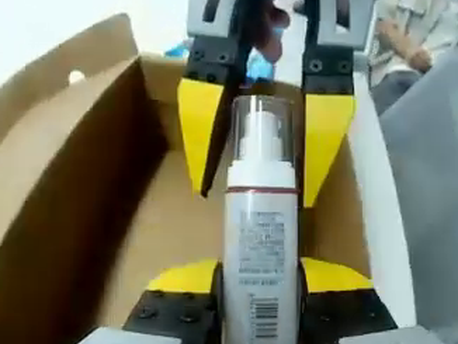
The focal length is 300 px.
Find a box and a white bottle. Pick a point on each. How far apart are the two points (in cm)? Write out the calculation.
Box: pixel (27, 239), depth ≈ 9.7 cm
White bottle: pixel (260, 200), depth ≈ 10.2 cm
Offset across the image ≈ 11.0 cm
Depth offset = 10.2 − 9.7 = 0.5 cm
Straight-line distance = √(offset across the image² + depth offset²) = √(11.0² + 0.5²) = 11.0 cm
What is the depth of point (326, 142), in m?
0.114
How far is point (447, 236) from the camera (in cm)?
24.2
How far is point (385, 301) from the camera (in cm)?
19.1
